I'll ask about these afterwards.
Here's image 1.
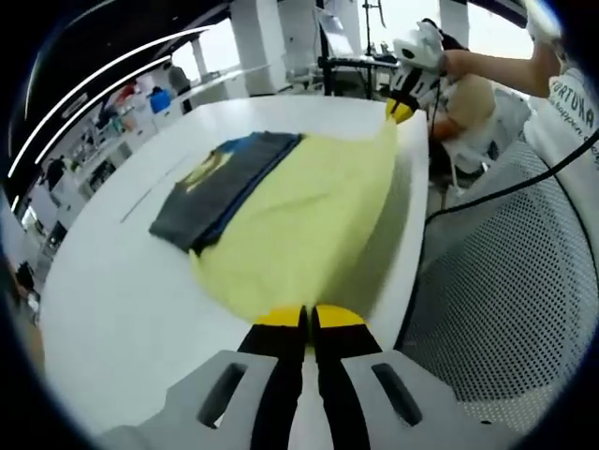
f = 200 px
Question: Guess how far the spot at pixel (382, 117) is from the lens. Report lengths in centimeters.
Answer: 45.8

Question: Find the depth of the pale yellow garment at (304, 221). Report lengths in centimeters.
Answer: 25.6

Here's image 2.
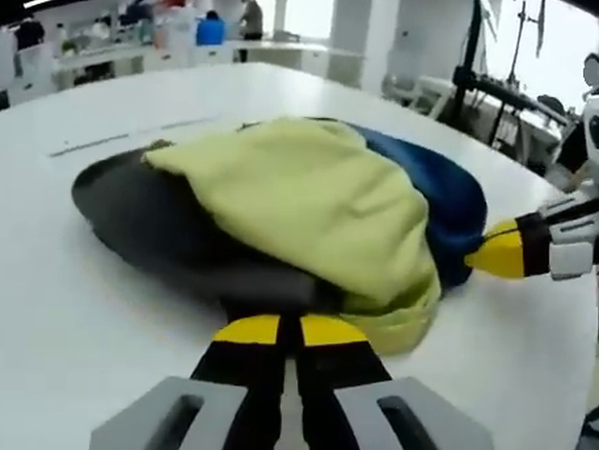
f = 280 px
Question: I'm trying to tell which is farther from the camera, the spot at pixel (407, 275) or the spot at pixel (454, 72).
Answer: spot at pixel (454, 72)

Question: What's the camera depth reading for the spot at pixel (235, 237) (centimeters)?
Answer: 13.3

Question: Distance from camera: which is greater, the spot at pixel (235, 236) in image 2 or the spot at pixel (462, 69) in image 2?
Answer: spot at pixel (462, 69) in image 2

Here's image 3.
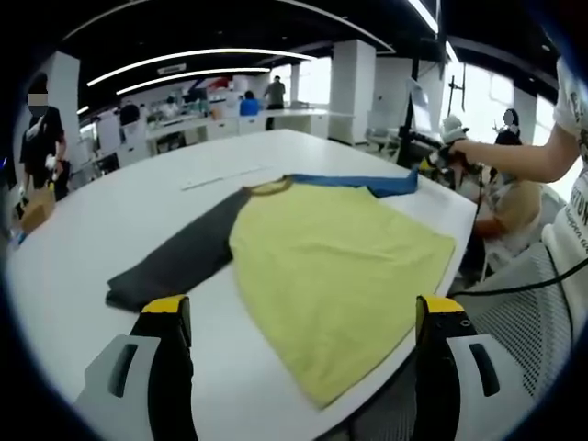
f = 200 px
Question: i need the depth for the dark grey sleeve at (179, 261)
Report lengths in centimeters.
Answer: 25.5

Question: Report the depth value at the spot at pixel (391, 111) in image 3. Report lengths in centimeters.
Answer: 394.3

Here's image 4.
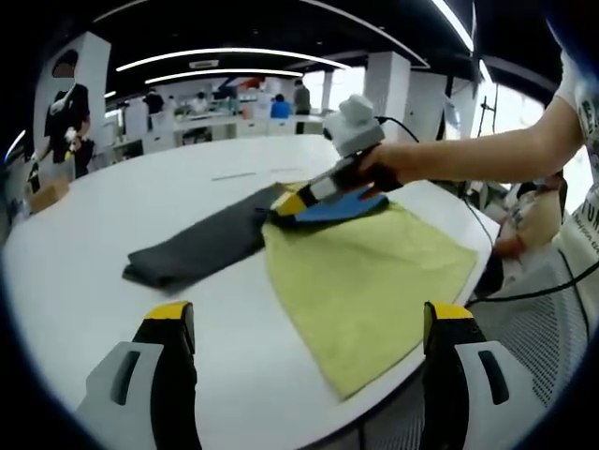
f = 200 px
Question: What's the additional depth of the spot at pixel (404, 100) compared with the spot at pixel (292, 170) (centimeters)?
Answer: 291.4

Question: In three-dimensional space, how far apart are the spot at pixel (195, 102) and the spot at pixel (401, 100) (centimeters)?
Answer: 536.9

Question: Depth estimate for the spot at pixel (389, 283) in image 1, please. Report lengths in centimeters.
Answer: 18.9

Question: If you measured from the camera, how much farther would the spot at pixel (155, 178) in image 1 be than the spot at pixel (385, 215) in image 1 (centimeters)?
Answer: 17.0

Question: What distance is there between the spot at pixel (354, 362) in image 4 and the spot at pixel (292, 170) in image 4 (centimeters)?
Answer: 53.3

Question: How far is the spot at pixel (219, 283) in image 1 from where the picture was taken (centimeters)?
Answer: 21.0

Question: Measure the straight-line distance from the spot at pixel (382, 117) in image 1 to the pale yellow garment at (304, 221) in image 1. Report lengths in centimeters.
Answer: 40.3

